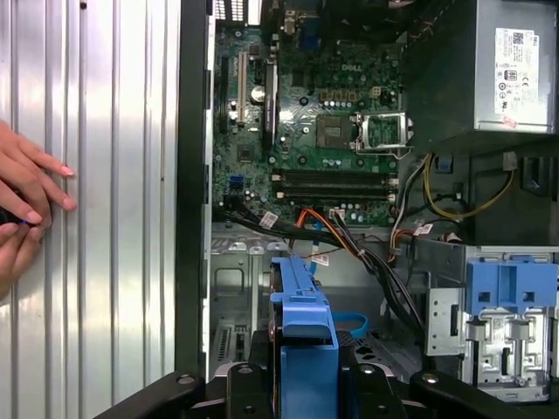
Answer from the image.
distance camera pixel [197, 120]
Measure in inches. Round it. Somewhere near 11in.
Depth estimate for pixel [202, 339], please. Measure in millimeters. Estimated at 279mm.
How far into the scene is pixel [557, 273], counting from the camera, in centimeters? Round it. Looks like 31cm.
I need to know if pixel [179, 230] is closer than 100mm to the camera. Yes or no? no
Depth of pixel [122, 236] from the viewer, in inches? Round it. It's about 17in away.
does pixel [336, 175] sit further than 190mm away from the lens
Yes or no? yes
